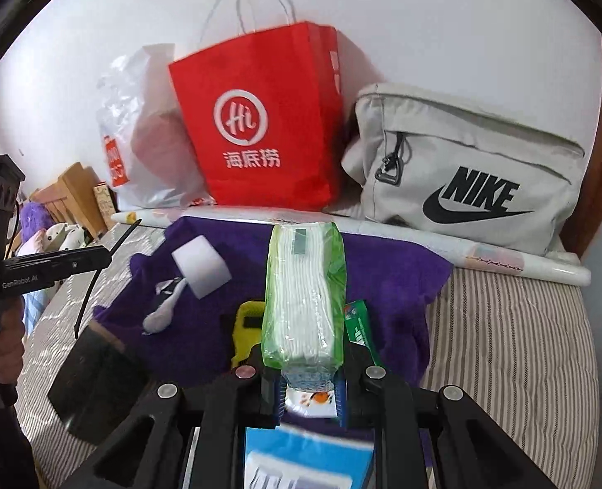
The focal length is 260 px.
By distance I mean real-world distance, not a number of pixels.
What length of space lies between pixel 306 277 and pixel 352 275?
196 millimetres

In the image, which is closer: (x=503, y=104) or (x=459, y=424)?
(x=459, y=424)

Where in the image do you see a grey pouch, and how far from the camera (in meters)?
[463, 175], 0.230 meters

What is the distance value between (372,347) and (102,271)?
0.47 m

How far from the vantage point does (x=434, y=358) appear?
0.644 feet

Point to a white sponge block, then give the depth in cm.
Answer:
(201, 271), 27.6 cm

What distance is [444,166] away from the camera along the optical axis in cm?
23.8

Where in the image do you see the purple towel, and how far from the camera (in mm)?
(388, 278), 251 mm

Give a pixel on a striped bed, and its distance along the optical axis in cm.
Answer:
[512, 341], 18.2 cm

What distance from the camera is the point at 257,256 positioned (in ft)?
1.05

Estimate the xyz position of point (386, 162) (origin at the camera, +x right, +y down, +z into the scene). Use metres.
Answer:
(0.101, -0.098, 0.282)

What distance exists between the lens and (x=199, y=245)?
311mm

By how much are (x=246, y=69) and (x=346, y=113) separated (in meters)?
0.16

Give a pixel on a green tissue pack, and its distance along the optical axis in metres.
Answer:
[304, 290], 0.083 metres

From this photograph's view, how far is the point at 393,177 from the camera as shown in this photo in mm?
275

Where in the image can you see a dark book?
[97,386]

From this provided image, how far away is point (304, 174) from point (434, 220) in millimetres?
182

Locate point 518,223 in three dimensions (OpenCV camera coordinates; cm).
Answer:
(25.3, -2.9, 21.8)

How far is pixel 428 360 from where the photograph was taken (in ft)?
0.57

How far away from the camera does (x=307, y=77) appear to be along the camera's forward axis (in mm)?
251

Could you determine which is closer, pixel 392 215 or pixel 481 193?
pixel 481 193

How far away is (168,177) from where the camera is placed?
398 mm

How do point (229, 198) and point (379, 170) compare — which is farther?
point (229, 198)
